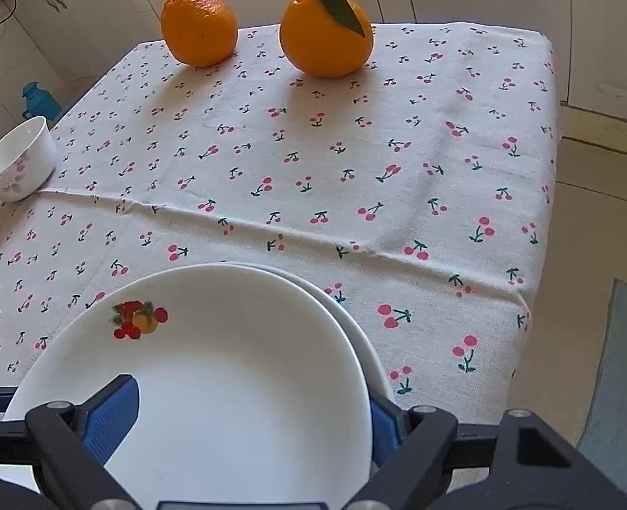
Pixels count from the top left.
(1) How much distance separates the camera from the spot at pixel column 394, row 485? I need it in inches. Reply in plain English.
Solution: In camera coordinates, the spot at pixel column 394, row 485 has a depth of 2.5 in.
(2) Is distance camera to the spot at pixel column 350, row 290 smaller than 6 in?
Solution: nope
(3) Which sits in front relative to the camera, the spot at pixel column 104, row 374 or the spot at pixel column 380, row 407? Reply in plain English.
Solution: The nearer to the camera, of the spot at pixel column 104, row 374 and the spot at pixel column 380, row 407, is the spot at pixel column 380, row 407.
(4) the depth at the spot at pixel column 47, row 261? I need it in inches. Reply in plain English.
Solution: The distance from the camera to the spot at pixel column 47, row 261 is 12.8 in.
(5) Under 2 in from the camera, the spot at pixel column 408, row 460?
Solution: nope
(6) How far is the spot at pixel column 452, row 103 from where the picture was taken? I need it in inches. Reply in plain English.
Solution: The spot at pixel column 452, row 103 is at a depth of 12.0 in.
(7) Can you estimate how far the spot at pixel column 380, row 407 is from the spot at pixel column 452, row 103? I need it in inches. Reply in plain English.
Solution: The direct distance between the spot at pixel column 452, row 103 and the spot at pixel column 380, row 407 works out to 10.3 in.
